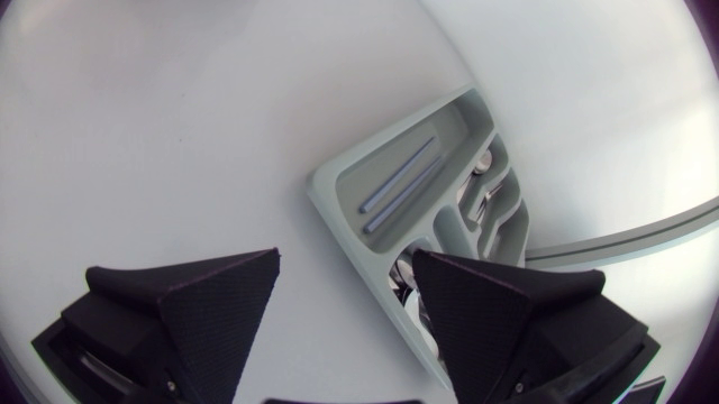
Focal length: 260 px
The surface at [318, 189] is 32 mm above the table.
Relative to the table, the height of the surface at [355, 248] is 32 mm.
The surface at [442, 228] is 26 mm above the table.
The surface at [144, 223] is 0 mm above the table.
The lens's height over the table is 178 mm.
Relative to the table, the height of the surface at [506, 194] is 36 mm.
